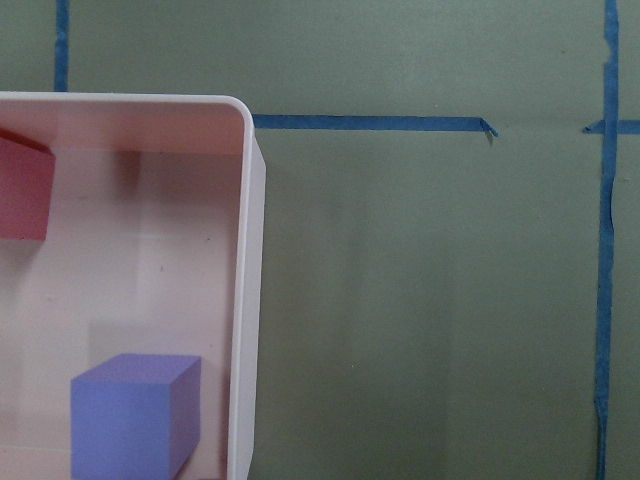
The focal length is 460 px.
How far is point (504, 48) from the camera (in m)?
0.330
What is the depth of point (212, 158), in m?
0.335
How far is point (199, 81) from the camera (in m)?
0.338
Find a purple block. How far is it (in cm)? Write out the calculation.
Position in the image: (131, 414)
Edges: (71, 416), (200, 416)
Size in pixels = 200 - 71 = 129 px
True size ≈ 8.4 cm
Depth = focal length · true size / size in pixels = 460 · 8.4 / 129 = 30.0 cm
